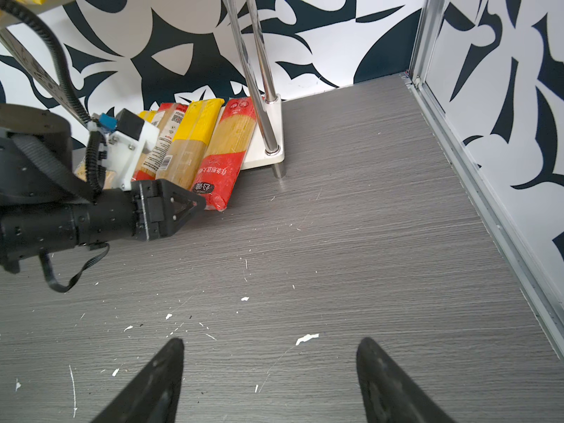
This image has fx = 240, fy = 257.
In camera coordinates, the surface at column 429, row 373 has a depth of 28.9 cm.
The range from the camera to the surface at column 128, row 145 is 27.8 cm.
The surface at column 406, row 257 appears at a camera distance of 36.5 cm.
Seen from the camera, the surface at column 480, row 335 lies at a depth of 29.9 cm.
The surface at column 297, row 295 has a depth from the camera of 36.7 cm.
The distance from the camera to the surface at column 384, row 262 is 36.8 cm.
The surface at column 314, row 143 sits 53.6 cm from the camera.
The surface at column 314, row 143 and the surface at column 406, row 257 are 29.5 cm apart.
